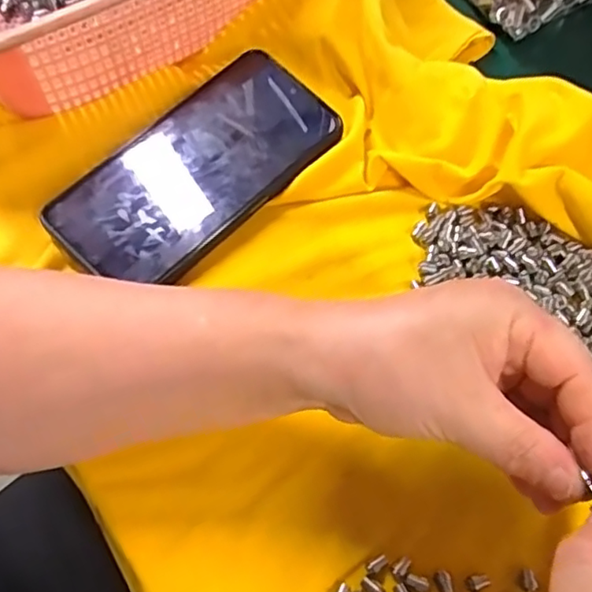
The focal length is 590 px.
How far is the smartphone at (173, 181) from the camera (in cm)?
32.5
